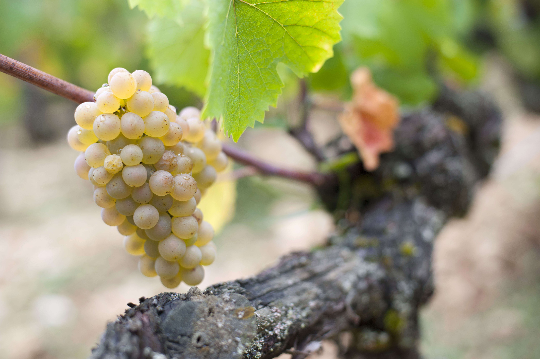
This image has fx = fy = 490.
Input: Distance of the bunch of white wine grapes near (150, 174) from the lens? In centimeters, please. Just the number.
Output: 25.4
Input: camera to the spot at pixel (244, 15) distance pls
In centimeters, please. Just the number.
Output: 26.3
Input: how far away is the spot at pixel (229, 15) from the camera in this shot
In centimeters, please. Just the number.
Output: 26.2
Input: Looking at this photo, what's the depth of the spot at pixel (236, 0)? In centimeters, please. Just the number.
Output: 26.3
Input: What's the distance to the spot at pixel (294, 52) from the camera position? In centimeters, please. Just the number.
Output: 27.5
